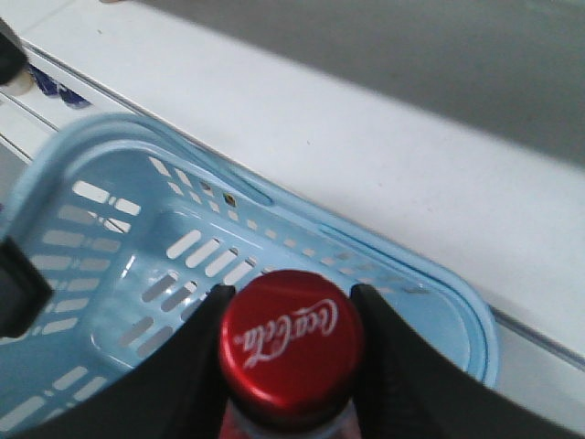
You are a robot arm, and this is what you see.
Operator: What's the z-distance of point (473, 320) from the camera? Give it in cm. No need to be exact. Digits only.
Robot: 21
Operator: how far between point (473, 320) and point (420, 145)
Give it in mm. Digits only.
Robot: 229
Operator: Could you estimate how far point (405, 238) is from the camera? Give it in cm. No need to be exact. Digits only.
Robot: 36
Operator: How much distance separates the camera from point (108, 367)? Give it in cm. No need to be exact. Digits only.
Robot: 37
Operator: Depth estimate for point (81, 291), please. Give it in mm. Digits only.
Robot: 373
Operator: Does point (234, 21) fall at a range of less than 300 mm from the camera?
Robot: no
